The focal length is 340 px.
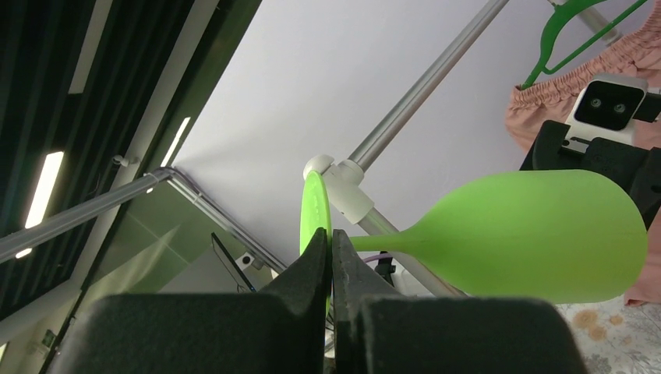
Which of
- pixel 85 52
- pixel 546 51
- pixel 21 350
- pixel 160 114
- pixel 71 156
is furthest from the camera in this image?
pixel 21 350

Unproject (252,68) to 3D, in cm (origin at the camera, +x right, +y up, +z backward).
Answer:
(-19.6, 29.4, -80.9)

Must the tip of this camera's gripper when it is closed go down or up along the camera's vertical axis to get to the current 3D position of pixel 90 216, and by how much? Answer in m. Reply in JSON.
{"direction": "down", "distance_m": 0.038}

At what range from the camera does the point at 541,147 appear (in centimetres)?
30.1

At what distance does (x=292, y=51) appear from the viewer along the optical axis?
2.517 feet

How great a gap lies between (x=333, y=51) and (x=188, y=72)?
2099 millimetres

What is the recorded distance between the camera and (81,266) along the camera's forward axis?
356.0 cm

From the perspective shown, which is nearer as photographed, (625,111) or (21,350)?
(625,111)

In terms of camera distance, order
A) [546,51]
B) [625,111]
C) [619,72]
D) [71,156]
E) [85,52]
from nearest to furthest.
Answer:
[625,111], [619,72], [546,51], [85,52], [71,156]

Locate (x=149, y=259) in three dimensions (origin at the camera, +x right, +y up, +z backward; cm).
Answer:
(-181.0, -67.7, -328.6)

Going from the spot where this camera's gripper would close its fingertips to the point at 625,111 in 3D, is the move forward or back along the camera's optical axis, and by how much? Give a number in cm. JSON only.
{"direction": "forward", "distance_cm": 14.6}

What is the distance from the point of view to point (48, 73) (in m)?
1.724

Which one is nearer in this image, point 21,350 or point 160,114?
point 160,114

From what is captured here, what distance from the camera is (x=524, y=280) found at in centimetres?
14.3

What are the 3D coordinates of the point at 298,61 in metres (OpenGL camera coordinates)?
(-0.080, 0.297, -0.770)

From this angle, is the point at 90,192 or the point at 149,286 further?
the point at 149,286

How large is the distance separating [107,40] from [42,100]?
48.4cm

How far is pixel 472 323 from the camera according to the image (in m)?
0.031

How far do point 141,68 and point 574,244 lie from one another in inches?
106.55

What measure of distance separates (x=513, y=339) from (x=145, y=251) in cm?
376.1

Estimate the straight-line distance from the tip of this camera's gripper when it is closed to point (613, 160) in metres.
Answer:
0.283

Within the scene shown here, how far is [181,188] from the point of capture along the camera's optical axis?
0.963m

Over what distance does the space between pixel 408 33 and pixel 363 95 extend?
0.156 meters

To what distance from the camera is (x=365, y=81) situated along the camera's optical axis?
2.444 ft

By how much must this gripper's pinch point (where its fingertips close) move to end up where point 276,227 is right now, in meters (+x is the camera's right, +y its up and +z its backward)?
(-0.162, -0.084, -0.807)

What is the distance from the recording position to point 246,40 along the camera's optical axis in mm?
788

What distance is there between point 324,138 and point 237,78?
0.262 metres
